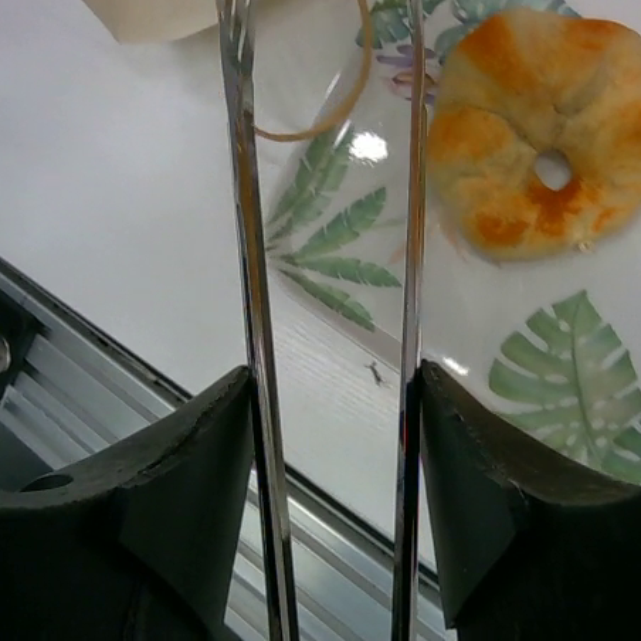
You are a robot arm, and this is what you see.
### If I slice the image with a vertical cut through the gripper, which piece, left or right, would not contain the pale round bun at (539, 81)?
left

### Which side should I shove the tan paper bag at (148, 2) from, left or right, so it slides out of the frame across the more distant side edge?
left

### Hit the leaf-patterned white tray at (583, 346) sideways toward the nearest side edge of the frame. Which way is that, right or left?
right

